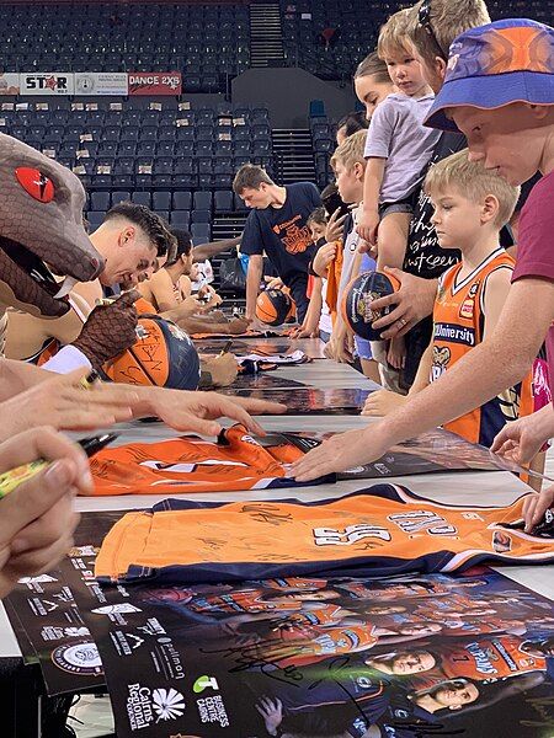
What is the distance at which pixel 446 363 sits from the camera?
229 cm

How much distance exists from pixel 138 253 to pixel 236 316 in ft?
12.7

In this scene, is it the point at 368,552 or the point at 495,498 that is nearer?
the point at 368,552

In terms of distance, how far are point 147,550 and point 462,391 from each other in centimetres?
51

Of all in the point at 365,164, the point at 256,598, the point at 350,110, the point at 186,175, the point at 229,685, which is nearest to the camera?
the point at 229,685

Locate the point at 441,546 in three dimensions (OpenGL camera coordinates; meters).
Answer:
(0.18, -0.20, -1.18)

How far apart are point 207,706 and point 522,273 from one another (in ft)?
2.55

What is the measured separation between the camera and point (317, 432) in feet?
6.80

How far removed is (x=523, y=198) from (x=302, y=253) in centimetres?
379

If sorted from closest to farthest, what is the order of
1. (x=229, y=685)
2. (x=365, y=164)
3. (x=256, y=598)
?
(x=229, y=685)
(x=256, y=598)
(x=365, y=164)

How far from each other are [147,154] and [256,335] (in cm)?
1079

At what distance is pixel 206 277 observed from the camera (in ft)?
32.0

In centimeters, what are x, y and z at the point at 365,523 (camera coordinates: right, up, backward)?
(11, -19, -132)

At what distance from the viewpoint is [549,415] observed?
5.20 ft

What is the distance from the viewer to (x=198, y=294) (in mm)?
8094

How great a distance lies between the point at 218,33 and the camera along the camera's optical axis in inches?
769

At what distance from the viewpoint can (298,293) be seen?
20.7ft

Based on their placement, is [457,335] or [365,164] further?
[365,164]

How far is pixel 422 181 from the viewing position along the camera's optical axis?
2832mm

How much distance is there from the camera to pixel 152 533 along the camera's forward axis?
126 centimetres

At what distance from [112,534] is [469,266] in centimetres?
128

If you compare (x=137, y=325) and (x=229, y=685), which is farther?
(x=137, y=325)

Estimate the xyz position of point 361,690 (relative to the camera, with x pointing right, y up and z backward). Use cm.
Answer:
(6, -24, -80)
